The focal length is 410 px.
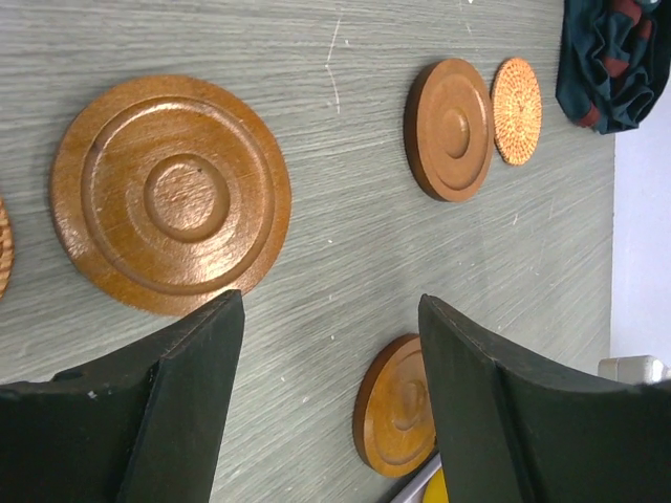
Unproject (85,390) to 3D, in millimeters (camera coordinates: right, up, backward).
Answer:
(-35, -19, -57)

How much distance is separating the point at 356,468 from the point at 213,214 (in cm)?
21.5

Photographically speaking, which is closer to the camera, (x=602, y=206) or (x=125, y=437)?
(x=125, y=437)

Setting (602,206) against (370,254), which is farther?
(602,206)

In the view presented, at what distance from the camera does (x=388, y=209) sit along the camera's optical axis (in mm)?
293

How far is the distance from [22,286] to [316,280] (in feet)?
0.48

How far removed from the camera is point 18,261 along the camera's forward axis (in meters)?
0.16

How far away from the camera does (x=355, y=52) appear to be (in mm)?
258

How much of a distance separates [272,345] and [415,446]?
16.7 centimetres

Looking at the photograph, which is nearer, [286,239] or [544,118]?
[286,239]

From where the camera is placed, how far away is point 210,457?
0.360ft

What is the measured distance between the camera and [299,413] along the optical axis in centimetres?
25.6

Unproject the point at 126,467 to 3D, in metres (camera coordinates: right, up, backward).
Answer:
(-0.035, -0.036, -0.068)

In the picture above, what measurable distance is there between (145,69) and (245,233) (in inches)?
3.38

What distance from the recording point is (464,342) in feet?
0.32

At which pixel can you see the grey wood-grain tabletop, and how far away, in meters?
(346, 236), 0.268 meters

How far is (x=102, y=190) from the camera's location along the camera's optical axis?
0.17 meters

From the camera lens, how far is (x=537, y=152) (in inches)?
17.43
